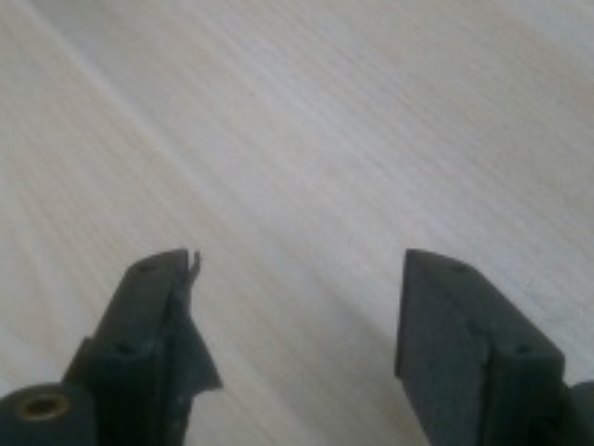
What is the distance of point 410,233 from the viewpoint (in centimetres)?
14.1

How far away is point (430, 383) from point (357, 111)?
7.8cm

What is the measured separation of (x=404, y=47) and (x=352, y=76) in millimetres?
14

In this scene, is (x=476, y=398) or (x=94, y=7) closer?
(x=476, y=398)

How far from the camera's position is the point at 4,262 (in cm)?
14.5

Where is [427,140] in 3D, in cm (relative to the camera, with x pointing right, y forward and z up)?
(2.9, 14.7, 1.9)

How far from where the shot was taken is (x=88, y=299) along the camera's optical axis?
0.460ft

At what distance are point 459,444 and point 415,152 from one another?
0.262 ft

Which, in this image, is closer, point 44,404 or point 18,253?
point 44,404

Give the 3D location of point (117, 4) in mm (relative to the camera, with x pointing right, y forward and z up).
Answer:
(-48, 167, 58)

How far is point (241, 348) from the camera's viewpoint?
0.442ft

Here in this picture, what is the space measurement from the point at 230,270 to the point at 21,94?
2.94 inches

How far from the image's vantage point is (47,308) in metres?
0.140

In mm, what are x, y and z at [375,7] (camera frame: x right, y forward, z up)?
(19, 160, 53)

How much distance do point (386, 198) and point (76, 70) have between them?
8.6 cm

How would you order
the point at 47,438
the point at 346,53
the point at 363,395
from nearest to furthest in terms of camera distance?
1. the point at 47,438
2. the point at 363,395
3. the point at 346,53

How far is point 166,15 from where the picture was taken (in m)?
0.164

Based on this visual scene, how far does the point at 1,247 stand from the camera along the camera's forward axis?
146 millimetres

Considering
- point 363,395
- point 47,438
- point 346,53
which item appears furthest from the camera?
point 346,53

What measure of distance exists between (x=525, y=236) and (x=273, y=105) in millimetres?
64

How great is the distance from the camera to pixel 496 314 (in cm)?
8.1

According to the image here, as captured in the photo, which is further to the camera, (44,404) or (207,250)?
(207,250)

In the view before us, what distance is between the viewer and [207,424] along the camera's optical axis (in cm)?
13.0
